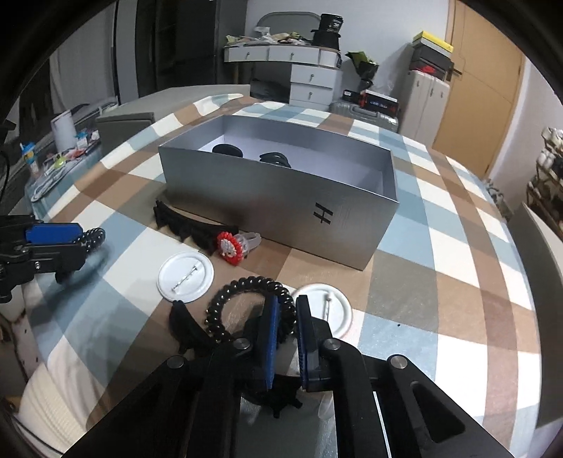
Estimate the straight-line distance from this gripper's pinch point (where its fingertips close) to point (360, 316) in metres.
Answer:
0.048

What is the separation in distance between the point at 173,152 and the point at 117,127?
49.9cm

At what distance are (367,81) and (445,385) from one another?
6.549ft

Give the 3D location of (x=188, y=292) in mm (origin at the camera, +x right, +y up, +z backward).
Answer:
(-64, -31, -128)

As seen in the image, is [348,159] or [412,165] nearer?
[348,159]

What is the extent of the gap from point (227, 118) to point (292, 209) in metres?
0.148

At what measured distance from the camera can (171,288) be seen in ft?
0.423

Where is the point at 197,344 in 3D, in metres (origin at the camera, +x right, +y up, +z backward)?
(-0.049, -0.054, -0.102)

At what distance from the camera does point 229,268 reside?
148 mm

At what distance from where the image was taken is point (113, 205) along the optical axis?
18.4 cm

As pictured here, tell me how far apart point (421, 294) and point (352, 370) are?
0.385 ft

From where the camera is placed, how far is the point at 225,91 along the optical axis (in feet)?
1.517

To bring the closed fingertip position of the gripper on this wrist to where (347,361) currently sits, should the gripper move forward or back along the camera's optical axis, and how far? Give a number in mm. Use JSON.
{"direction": "back", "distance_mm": 62}

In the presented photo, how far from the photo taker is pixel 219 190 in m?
0.151

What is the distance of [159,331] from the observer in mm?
110

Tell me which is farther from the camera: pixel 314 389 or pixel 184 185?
pixel 184 185

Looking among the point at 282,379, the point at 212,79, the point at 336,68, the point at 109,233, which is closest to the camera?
the point at 282,379

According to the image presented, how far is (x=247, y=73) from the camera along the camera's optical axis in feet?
5.316

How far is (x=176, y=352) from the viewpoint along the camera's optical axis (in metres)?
0.104

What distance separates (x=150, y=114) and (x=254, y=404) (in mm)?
494

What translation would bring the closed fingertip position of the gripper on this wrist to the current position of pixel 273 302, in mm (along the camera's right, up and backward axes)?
(-8, 7, 19)

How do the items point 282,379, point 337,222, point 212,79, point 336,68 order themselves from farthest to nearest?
point 212,79
point 336,68
point 337,222
point 282,379

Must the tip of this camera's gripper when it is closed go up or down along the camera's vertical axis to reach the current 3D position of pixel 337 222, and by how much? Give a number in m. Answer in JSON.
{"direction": "up", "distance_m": 0.051}

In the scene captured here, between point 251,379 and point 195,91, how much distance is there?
2.260 ft

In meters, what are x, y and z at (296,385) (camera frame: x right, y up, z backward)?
(0.005, -0.072, -0.094)

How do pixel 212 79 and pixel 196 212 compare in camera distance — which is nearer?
pixel 196 212

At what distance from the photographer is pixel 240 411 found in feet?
0.285
